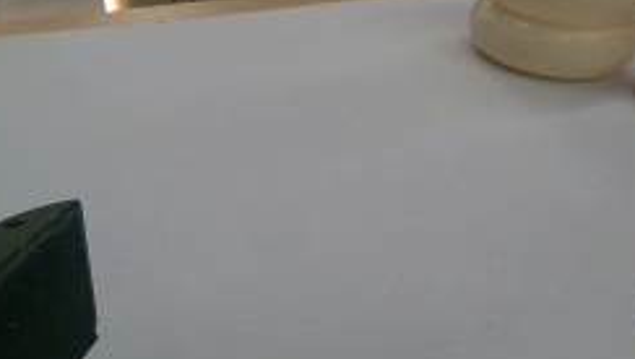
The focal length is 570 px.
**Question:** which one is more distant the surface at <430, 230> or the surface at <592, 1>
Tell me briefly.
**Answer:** Probably the surface at <592, 1>.

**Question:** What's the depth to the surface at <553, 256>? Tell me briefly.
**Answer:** It's about 21.0 cm away.

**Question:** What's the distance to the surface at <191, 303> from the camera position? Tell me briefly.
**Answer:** I'd say 18.0 cm.

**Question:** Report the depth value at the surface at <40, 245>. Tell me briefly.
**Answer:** Estimated at 7.4 cm.

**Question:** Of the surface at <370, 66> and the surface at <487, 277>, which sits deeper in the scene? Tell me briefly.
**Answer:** The surface at <370, 66> is further away.

